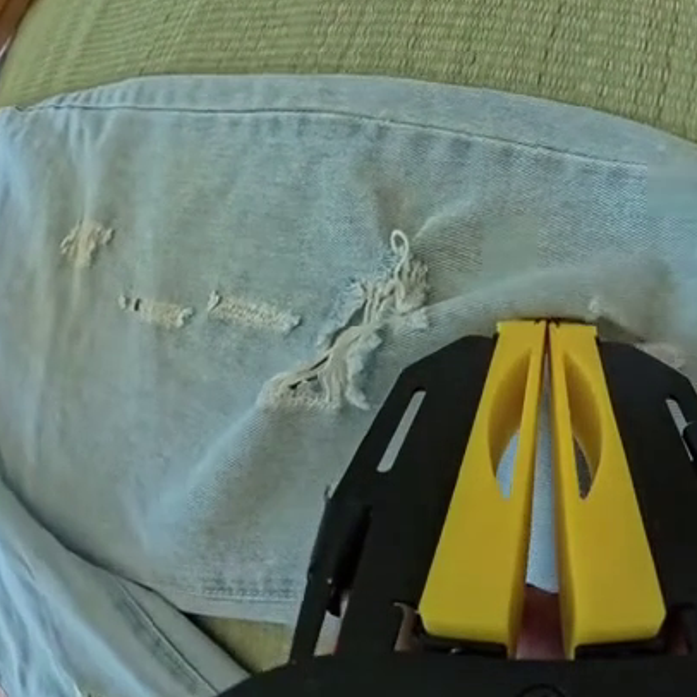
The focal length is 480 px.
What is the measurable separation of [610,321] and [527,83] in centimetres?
11.2

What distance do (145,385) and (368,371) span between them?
0.14 meters

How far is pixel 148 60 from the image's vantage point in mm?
299

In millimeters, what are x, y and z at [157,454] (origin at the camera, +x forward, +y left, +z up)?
(261, 107, -55)

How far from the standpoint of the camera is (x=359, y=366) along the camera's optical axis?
198 millimetres

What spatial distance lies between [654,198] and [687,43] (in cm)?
8.1

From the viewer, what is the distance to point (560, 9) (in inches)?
6.86

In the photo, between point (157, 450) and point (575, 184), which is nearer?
point (575, 184)

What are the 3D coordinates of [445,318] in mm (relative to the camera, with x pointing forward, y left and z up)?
(184, -37, 12)

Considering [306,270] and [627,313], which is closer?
[627,313]

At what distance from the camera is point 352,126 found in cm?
21.6

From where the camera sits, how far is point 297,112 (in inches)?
9.12

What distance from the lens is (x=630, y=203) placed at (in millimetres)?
155

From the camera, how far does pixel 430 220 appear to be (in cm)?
19.2

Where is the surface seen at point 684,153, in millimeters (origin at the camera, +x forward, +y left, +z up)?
(146, -126, 80)

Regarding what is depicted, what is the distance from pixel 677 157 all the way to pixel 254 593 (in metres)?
0.27

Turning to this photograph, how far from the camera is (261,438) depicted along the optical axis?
0.727ft

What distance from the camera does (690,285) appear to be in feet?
0.47

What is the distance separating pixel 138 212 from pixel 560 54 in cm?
24.4

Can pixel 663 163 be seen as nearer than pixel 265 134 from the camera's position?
Yes

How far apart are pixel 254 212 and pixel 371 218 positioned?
0.07 meters
